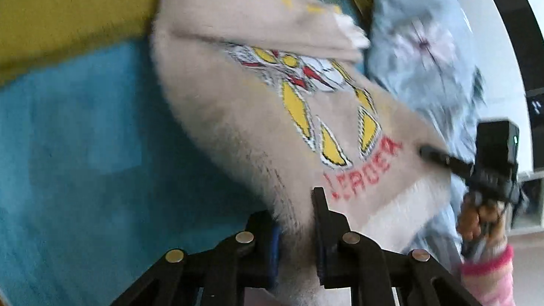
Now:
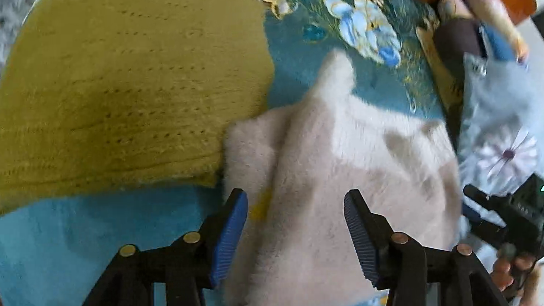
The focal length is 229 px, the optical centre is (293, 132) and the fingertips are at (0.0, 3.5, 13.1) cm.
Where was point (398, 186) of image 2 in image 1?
[303, 50]
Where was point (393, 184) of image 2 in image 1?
[297, 48]
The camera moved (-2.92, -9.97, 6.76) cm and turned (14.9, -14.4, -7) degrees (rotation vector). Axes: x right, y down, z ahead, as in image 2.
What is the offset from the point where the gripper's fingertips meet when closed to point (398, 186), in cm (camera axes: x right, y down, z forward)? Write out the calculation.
Match in image 1: (303, 50)
Lens distortion: too large to triangulate
Depth by eye ≈ 24.5 cm
Right of the camera ≈ 12.4 cm
Down from the camera ≈ 6.4 cm
From the fingertips = (right, down, depth) − fingertips = (12.4, 6.4, 24.5) − (0.0, 3.5, 13.1) = (12.4, 2.9, 11.4) cm
Between the fingers? no
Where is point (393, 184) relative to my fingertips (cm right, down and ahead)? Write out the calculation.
Match in image 1: (297, 48)
Lens distortion: too large to triangulate
Depth by eye ≈ 24.3 cm
Right of the camera ≈ 11.5 cm
Down from the camera ≈ 6.0 cm
From the fingertips = (right, down, depth) − fingertips = (11.5, 6.0, 24.3) − (0.0, 3.5, 13.1) = (11.5, 2.5, 11.2) cm
Between the fingers? no
